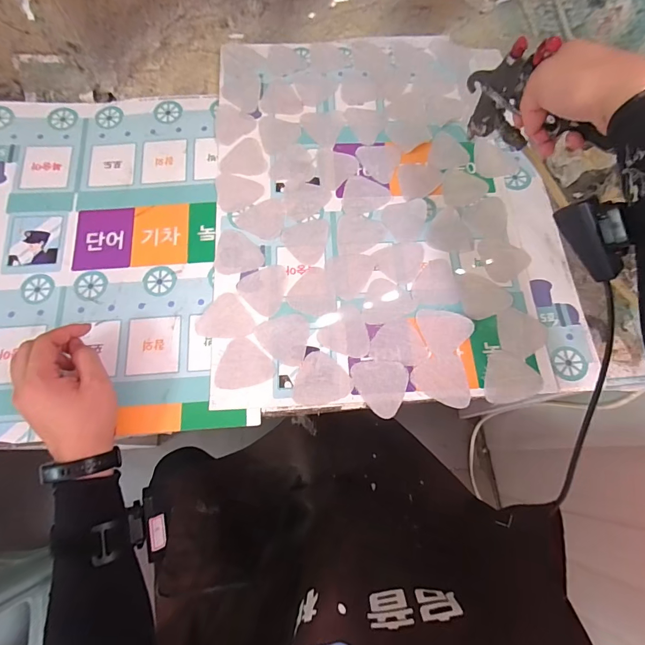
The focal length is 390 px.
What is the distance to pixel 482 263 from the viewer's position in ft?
1.556

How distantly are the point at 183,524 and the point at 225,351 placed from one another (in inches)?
14.31

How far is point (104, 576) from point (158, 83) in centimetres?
61.6

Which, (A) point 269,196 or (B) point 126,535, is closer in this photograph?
(B) point 126,535

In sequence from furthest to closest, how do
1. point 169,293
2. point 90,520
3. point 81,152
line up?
point 81,152
point 169,293
point 90,520

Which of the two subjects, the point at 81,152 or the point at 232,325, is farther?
the point at 81,152

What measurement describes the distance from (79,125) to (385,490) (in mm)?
685

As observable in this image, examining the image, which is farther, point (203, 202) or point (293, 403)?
point (203, 202)

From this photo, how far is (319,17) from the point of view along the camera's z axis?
1.976ft

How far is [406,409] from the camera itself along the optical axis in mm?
1069

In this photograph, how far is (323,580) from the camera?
0.342 meters

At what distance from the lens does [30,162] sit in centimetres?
51.9

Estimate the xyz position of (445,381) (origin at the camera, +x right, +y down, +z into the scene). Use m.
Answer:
(0.137, 0.065, 0.426)

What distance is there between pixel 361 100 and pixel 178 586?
752 millimetres

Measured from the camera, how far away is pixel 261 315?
0.454 metres

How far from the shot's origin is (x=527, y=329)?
0.449 meters

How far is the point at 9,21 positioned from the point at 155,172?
24.2 cm

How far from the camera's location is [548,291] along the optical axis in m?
0.464

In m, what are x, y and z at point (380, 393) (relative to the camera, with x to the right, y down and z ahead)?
(0.063, 0.078, 0.424)

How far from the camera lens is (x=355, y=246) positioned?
48.1 cm

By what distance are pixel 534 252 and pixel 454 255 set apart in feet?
0.325

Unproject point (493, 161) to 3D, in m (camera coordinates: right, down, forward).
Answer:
(0.231, -0.217, 0.519)

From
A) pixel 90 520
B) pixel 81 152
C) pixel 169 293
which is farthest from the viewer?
pixel 81 152
